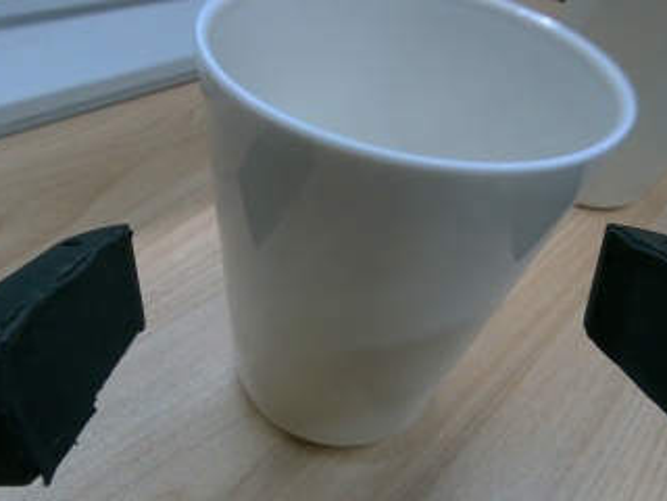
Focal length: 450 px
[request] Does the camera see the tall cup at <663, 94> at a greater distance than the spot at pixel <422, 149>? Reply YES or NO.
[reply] YES
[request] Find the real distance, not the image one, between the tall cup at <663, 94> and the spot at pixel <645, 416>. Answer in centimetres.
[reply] around 12.6 centimetres
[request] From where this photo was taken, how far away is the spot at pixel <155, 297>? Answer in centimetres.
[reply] around 15.9 centimetres
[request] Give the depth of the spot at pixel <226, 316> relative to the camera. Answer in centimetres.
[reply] around 15.7 centimetres
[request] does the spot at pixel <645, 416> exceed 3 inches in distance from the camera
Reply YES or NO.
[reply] YES
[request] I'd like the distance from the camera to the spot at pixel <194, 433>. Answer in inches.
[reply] around 5.1 inches
